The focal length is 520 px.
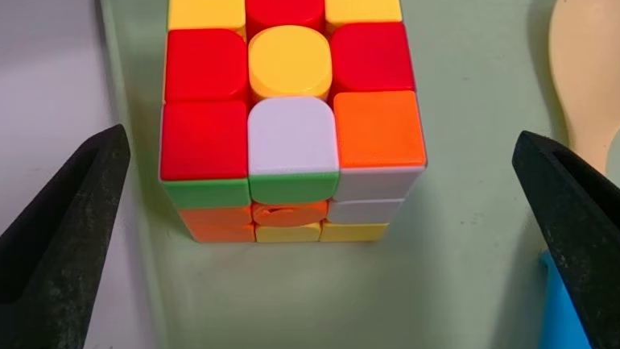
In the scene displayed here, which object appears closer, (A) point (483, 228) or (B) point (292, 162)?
(B) point (292, 162)

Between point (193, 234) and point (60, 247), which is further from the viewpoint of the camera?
point (193, 234)

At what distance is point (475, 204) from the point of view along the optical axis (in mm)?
165

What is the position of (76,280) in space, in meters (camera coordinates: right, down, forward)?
(-0.040, 0.018, 0.088)

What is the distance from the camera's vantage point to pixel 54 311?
7.8cm

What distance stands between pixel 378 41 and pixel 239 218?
55 millimetres

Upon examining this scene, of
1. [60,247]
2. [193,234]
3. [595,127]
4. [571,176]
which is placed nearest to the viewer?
[60,247]

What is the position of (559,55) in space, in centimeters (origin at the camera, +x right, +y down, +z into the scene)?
(8.4, -4.1, 18.0)

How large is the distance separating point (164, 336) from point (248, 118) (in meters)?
0.07

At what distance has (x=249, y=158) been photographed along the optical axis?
10.6 cm

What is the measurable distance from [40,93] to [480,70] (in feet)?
0.50

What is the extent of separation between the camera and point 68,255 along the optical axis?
0.273 ft

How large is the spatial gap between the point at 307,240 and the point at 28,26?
0.426 feet

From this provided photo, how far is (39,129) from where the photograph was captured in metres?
0.17

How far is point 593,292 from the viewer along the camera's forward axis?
0.313 feet

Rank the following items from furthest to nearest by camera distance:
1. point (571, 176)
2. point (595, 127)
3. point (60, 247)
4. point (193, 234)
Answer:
point (595, 127) → point (193, 234) → point (571, 176) → point (60, 247)

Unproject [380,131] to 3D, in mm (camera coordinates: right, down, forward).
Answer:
(15, -9, 110)

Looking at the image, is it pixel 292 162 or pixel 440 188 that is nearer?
pixel 292 162

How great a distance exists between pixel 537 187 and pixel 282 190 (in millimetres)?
55

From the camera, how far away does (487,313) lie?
6.02 inches

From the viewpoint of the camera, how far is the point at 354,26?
0.12 metres

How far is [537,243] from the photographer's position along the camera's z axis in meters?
0.16

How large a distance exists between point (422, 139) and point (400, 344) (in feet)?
0.22
